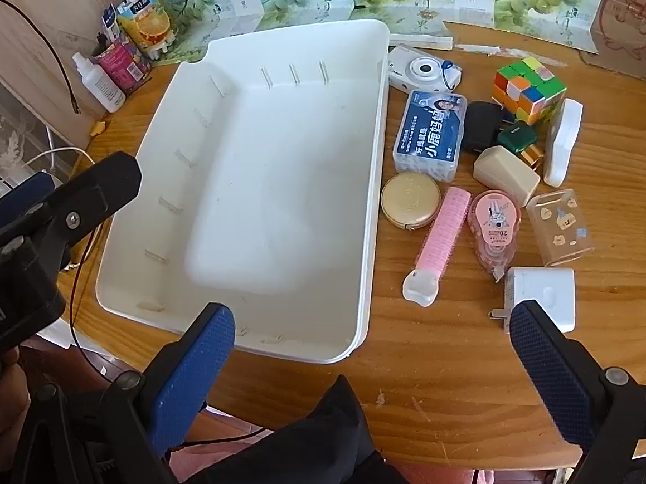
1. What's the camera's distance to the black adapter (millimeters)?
319 millimetres
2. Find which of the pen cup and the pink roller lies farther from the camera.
the pen cup
